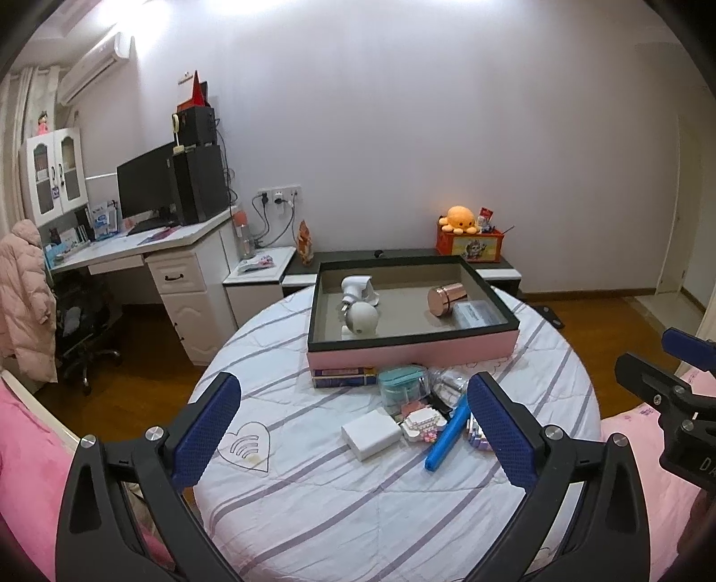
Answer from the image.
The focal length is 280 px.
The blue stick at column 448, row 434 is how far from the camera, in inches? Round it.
9
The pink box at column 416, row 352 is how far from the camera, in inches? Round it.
13
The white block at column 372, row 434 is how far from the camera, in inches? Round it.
10
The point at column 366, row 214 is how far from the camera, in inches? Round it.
57
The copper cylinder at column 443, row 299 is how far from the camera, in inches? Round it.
16
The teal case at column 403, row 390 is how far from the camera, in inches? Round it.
11
